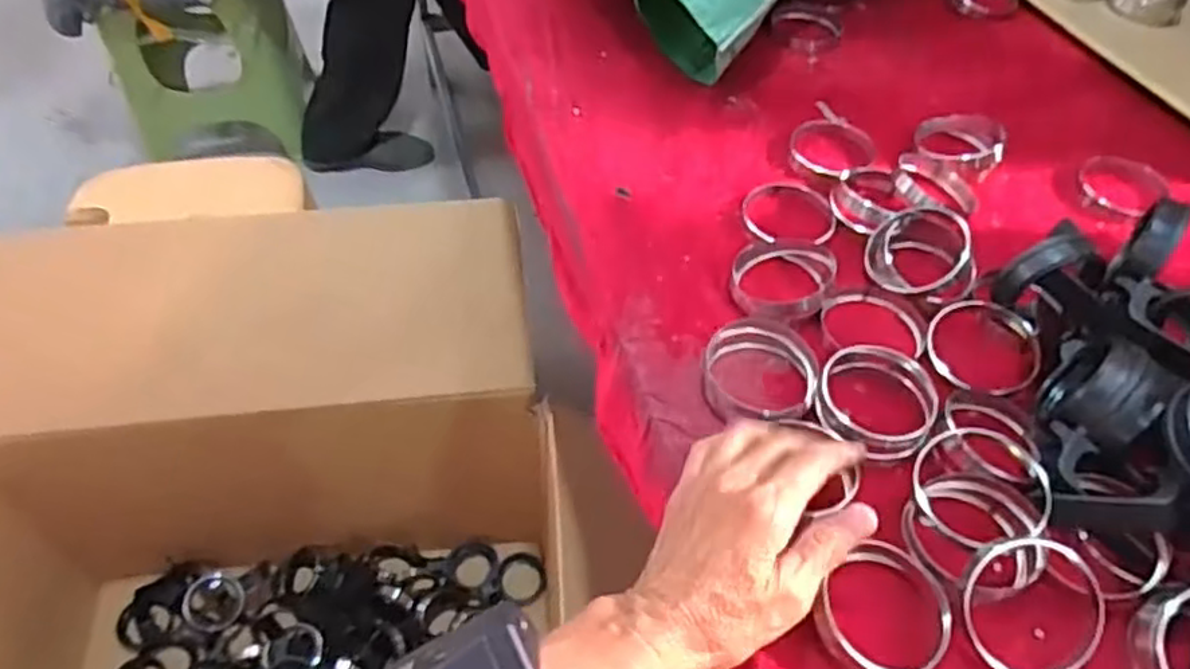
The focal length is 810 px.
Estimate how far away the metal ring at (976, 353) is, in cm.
54.8
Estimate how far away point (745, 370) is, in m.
0.516
